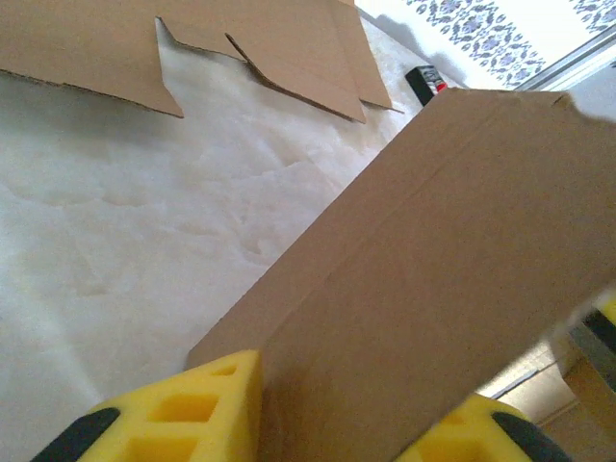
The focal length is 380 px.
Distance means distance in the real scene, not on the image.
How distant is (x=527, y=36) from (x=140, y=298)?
677 millimetres

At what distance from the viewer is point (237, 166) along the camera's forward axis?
0.237 meters

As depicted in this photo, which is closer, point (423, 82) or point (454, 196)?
point (454, 196)

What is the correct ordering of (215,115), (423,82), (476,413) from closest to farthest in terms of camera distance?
(476,413)
(215,115)
(423,82)

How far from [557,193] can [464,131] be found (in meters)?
0.039

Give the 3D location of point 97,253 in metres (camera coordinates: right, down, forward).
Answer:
(-0.089, 0.009, 0.165)

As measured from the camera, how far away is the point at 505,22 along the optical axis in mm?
549

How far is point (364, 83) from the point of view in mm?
390

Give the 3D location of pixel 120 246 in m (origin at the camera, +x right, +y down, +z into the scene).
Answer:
(-0.083, 0.006, 0.172)

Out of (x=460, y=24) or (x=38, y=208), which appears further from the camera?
(x=460, y=24)

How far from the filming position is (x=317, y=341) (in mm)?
92

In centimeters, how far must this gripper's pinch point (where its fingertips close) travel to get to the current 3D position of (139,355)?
9.7

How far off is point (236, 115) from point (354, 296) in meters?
0.198

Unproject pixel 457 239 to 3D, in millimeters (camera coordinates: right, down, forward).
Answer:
(30, 1, 73)

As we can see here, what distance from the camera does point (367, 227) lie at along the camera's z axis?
0.106 metres

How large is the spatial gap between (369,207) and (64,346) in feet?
0.414

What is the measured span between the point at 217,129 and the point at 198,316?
4.71 inches

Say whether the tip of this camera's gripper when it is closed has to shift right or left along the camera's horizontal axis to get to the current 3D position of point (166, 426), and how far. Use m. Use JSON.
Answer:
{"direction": "left", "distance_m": 0.022}

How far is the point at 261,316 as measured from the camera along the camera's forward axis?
0.131 metres

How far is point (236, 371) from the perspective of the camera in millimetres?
80

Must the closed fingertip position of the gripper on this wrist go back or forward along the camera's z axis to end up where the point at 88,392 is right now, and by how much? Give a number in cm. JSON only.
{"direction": "forward", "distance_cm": 4.9}

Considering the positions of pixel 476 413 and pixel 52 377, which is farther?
pixel 52 377

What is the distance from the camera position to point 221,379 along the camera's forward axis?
76 millimetres

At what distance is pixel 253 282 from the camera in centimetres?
21.1

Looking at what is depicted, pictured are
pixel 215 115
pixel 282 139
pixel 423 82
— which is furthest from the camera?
pixel 423 82

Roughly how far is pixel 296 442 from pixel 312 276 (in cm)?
4.9

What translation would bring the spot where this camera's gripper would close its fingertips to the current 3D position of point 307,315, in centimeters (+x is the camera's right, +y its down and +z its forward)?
(0.1, -1.2, 1.0)
